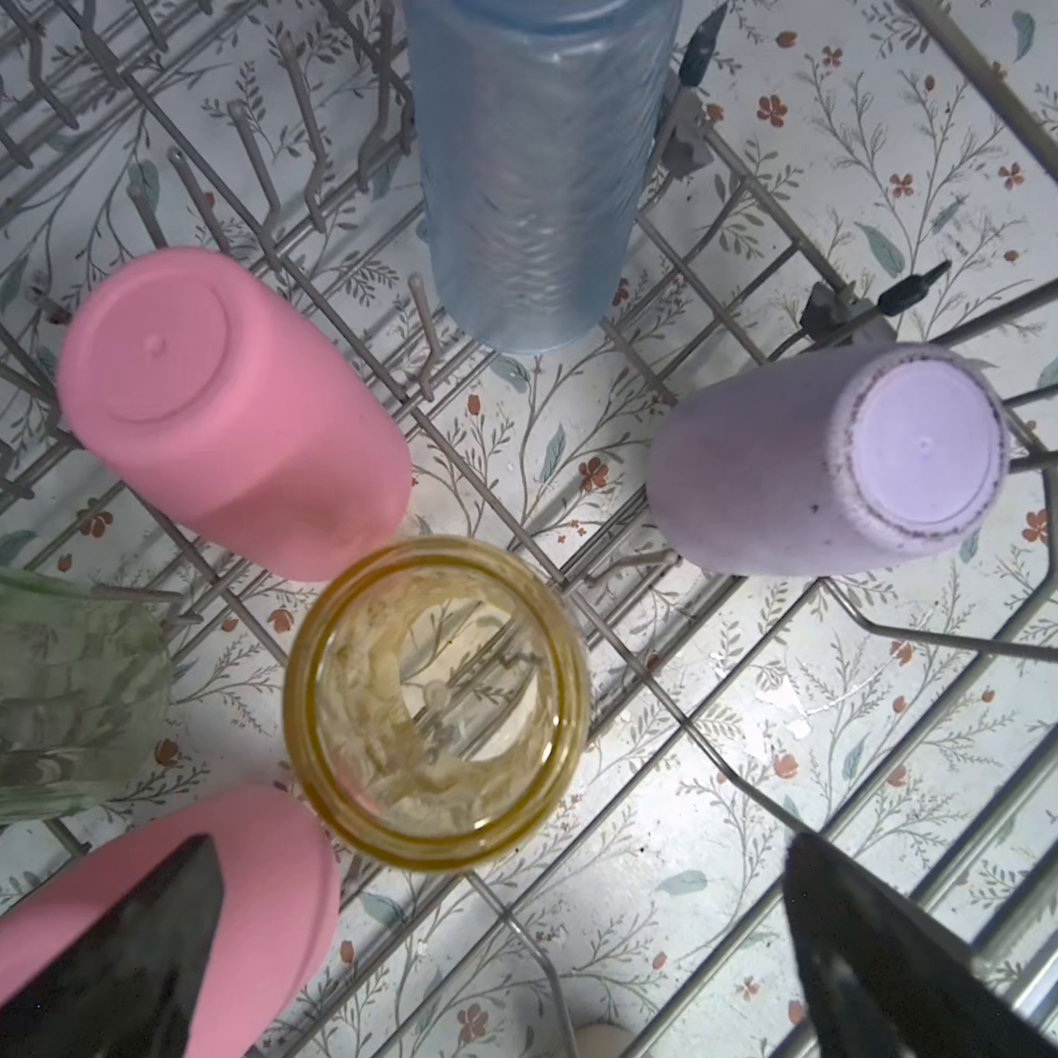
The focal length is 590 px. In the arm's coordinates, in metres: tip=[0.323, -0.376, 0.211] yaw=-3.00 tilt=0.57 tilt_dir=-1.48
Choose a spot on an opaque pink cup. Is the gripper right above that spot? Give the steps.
Opaque pink cup: pixel (215, 402)
Where the gripper would land: (492, 827)
Offset right in the image ~ -0.067 m
Offset up in the image ~ 0.086 m
Image right, in the arm's axes = (cos(yaw), sin(yaw)) = (cos(-3.00), sin(-3.00)) = (-0.990, -0.141)
Image up, in the arm's axes = (-sin(yaw), cos(yaw)) = (0.141, -0.990)
Move = offset right * image right + offset up * image up = -0.067 * (-0.990, -0.141) + 0.086 * (0.141, -0.990) = (0.078, -0.076) m
Goal = tip + move = (0.323, -0.376) + (0.078, -0.076) = (0.401, -0.452) m
Length of the move = sqrt(0.078**2 + (-0.076)**2) = 0.109 m
Lined up (within 0.02 m)? 0.109 >= 0.02, so no
